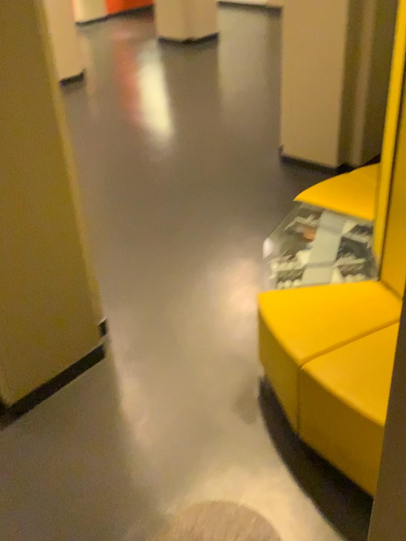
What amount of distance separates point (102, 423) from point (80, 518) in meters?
0.50

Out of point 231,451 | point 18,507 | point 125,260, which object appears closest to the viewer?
point 18,507

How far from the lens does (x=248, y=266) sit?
3.94 meters

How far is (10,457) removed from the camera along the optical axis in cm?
275

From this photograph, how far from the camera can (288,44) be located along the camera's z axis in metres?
4.53

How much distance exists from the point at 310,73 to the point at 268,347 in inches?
106

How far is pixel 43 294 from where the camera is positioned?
110 inches

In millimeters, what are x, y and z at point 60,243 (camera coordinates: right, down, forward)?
(-653, -123, 2777)

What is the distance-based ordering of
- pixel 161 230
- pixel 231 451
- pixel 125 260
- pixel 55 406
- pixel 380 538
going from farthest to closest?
pixel 161 230 → pixel 125 260 → pixel 55 406 → pixel 231 451 → pixel 380 538

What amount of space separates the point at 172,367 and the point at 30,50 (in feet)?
5.55

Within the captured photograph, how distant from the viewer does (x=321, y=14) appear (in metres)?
4.27

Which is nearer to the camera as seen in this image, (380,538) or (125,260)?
(380,538)

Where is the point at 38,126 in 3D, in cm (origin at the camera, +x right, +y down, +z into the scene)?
(-69, -60, 251)

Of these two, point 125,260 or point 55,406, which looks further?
point 125,260

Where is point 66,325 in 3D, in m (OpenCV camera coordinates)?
(-0.67, 0.27, 2.97)

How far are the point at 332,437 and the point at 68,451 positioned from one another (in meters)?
1.19

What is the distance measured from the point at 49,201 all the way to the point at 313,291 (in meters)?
1.26

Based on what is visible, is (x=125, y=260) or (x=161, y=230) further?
(x=161, y=230)

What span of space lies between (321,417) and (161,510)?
75cm

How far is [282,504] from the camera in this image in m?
2.45

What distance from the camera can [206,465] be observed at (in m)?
2.64

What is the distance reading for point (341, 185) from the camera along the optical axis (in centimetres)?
379

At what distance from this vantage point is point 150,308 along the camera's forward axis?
363cm
